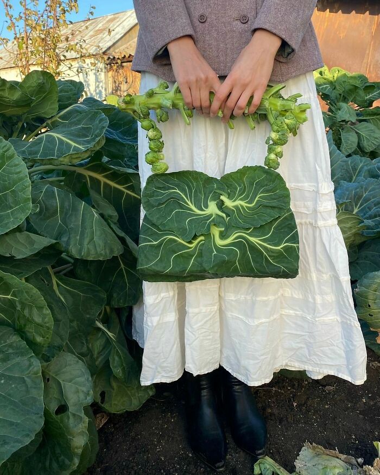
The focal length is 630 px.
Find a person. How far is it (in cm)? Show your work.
Position in the image: (242, 306)
Edge pixels: (233, 0), (255, 456)
Size in the image = sqrt((255 - 233)^2 + (456 - 0)^2) = 457 px
True size ≈ 94.5 cm
Distance = focal length * true size / size in the image = 630 * 94.5 / 457 = 130.3 cm
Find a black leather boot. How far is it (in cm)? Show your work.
Position in the image: (205, 420)
Edge pixels: (197, 374), (216, 471)
Size in the image = sqrt((216 - 197)^2 + (471 - 374)^2) = 99 px
True size ≈ 22.2 cm
Distance = focal length * true size / size in the image = 630 * 22.2 / 99 = 141.3 cm
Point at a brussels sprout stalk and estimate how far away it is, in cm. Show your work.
Position in the image: (173, 99)
Edge pixels: (107, 100), (305, 120)
Size in the image = sqrt((305 - 107)^2 + (120 - 100)^2) = 199 px
True size ≈ 37.8 cm
Distance = focal length * true size / size in the image = 630 * 37.8 / 199 = 119.7 cm
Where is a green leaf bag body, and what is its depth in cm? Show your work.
Position in the image: (217, 226)
Edge pixels: (140, 229), (296, 224)
Size in the image = sqrt((296 - 140)^2 + (229 - 224)^2) = 156 px
True size ≈ 30.1 cm
Distance = focal length * true size / size in the image = 630 * 30.1 / 156 = 121.6 cm
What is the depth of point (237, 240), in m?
1.196
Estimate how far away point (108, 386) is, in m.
1.487
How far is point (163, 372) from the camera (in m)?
1.364
